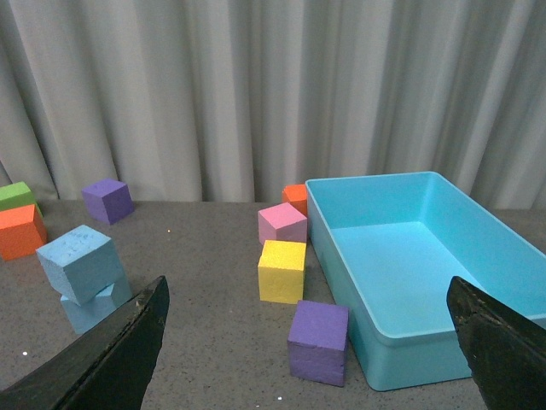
fingers to the speckled blue block seen at (x=80, y=262) forward along the gripper's axis	8.5 inches
the speckled blue block seen at (x=80, y=262) lateral offset from the jaws	8.7 inches left
